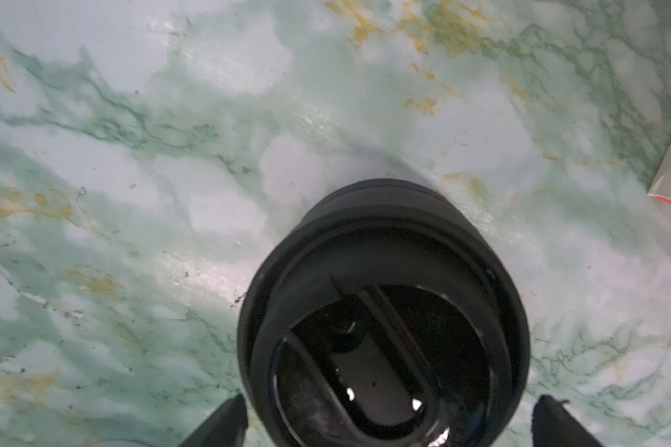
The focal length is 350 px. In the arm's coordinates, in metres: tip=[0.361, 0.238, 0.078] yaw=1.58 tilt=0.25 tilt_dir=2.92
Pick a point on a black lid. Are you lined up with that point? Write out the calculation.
Black lid: pixel (385, 327)
Spot straight below the gripper: (383, 415)
Error right in the picture ≈ 0.000 m
Error up in the picture ≈ 0.026 m
Picture right, in the arm's axes = (cos(yaw), sin(yaw)) = (cos(1.58), sin(1.58)) = (-0.009, 1.000)
Picture up, in the arm's axes = (-sin(yaw), cos(yaw)) = (-1.000, -0.009)
Move = error right × picture right + error up × picture up = 0.000 × (-0.009, 1.000) + 0.026 × (-1.000, -0.009) = (-0.026, 0.000) m
Target = tip + move = (0.361, 0.238) + (-0.026, 0.000) = (0.335, 0.238) m
Length of the move = √((-0.026)² + 0.000²) = 0.026 m
Lined up (within 0.02 m)? 0.026 ≥ 0.02, so no
